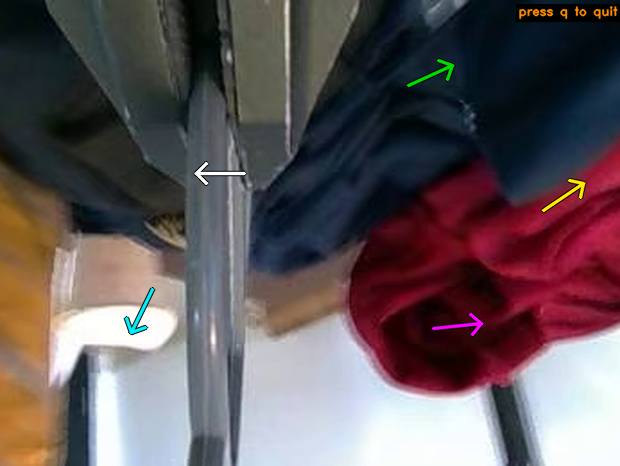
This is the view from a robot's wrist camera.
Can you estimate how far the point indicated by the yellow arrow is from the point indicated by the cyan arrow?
~44.3 cm
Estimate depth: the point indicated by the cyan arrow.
~60.1 cm
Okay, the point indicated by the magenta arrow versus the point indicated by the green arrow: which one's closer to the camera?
The point indicated by the green arrow
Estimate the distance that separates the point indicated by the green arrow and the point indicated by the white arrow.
~18.4 cm
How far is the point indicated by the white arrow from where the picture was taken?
~7.9 cm
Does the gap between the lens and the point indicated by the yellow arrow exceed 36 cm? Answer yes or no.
No
